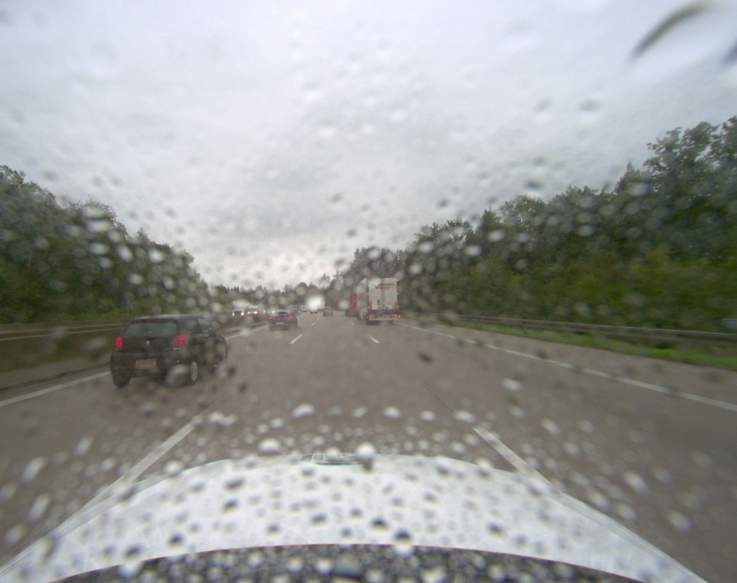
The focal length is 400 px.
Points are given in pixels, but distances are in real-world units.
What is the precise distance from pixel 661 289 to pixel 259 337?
695 inches

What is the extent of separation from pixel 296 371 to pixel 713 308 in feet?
46.6

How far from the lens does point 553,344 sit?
1528cm

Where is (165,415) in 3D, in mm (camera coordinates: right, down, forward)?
(-3063, 1830, 5563)

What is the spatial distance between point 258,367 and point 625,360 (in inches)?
373

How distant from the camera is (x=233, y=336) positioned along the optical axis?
22.3 meters

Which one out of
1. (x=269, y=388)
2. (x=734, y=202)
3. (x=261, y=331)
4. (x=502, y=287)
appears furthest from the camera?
(x=734, y=202)

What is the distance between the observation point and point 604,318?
19317mm

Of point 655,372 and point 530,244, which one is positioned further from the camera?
point 530,244

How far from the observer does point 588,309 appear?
20032 millimetres

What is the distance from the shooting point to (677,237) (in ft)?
159

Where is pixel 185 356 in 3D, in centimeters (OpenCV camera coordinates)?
(-300, 103, 613)

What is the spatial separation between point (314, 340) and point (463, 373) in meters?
9.86

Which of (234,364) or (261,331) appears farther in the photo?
(261,331)

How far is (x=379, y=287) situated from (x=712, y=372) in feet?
78.0

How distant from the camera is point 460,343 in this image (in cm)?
1613

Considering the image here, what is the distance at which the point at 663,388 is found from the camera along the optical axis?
750cm

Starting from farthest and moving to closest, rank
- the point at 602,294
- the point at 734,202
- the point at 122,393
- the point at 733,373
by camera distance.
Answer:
1. the point at 734,202
2. the point at 602,294
3. the point at 733,373
4. the point at 122,393

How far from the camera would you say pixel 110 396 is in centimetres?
568

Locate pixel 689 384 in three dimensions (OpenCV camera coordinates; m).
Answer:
(5.79, 1.69, 7.88)

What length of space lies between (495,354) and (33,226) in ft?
278

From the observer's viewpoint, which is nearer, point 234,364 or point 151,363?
point 151,363

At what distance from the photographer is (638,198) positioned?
65056 mm
